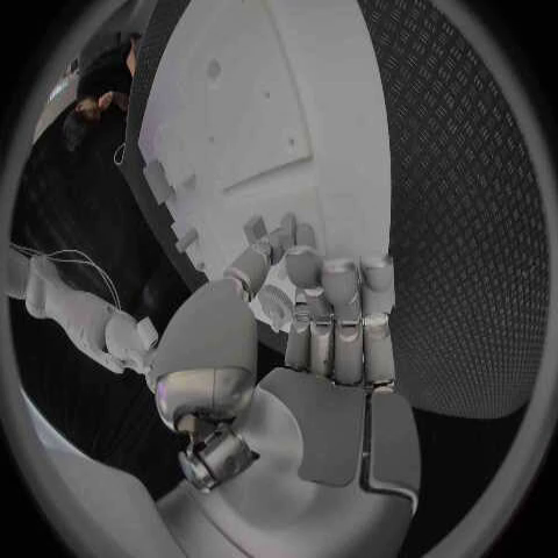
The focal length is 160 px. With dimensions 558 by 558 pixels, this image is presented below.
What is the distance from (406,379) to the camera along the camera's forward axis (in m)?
0.189

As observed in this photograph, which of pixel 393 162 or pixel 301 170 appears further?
pixel 301 170

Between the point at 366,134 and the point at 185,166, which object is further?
the point at 185,166

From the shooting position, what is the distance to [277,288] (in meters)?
0.215

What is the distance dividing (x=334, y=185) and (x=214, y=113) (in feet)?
0.374

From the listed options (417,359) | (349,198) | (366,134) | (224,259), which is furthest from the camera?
(224,259)

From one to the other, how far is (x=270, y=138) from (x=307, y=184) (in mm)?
38

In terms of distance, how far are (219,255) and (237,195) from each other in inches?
4.62

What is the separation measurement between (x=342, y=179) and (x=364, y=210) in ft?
0.079

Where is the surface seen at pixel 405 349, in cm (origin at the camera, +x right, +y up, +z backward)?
(15.6, -7.0, -15.5)

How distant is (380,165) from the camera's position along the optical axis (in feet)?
0.255

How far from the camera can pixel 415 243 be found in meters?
0.092

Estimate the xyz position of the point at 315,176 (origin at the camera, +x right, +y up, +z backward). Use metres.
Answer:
(0.025, 0.061, -0.105)

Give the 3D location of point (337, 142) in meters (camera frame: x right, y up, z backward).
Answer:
(0.036, 0.070, -0.083)

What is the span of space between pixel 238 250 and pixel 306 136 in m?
0.152

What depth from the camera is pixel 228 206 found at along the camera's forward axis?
0.169 meters

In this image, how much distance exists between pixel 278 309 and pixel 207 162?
173 millimetres

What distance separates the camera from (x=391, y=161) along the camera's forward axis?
0.074m

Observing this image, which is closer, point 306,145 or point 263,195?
point 306,145

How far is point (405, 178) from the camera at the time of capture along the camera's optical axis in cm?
7.5

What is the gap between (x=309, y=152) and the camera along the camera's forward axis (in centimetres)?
9.2

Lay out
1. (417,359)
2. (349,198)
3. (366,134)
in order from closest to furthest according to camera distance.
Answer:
(366,134), (349,198), (417,359)

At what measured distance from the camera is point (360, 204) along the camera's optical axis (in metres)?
0.099
